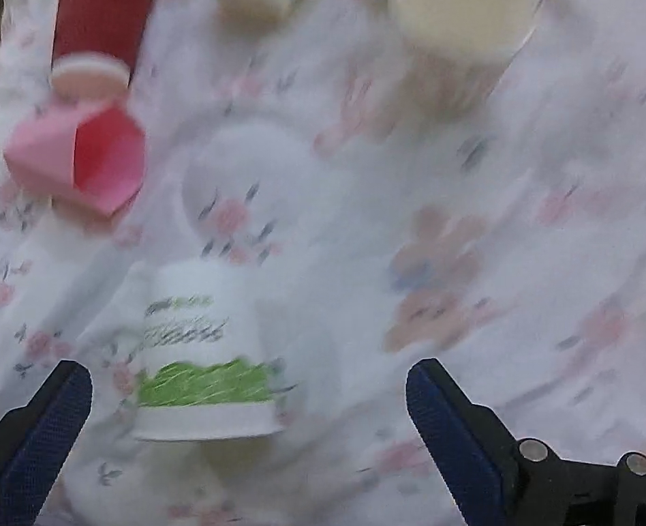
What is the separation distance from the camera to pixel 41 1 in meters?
0.29

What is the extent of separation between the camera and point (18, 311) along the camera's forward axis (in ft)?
0.78

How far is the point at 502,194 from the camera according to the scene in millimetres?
216

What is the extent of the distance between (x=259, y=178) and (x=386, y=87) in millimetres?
95

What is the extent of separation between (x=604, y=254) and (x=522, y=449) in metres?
0.17

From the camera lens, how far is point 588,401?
0.592 feet

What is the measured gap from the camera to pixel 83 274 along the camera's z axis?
240 millimetres

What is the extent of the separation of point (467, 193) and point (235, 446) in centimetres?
18.5

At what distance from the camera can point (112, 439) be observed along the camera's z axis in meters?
0.22

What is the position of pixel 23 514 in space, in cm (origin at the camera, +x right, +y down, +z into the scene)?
(-5.9, 5.4, 5.9)

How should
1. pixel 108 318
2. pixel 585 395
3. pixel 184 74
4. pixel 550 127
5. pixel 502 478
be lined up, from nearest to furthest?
pixel 502 478 → pixel 585 395 → pixel 550 127 → pixel 108 318 → pixel 184 74

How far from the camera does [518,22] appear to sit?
16.2cm

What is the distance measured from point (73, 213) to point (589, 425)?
0.35m

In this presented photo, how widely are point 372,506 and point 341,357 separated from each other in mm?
80

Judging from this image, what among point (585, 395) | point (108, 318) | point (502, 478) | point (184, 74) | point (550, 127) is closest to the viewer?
point (502, 478)

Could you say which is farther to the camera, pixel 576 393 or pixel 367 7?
pixel 367 7

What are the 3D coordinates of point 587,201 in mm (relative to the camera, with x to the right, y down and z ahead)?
(154, -32, 204)

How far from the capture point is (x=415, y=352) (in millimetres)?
205

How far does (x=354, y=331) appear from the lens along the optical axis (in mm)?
216

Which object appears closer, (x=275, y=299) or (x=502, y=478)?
(x=502, y=478)

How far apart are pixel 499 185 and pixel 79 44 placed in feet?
0.92

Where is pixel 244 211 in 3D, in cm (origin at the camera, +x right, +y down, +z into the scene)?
(-4.6, -3.0, 24.1)

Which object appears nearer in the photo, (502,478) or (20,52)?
(502,478)
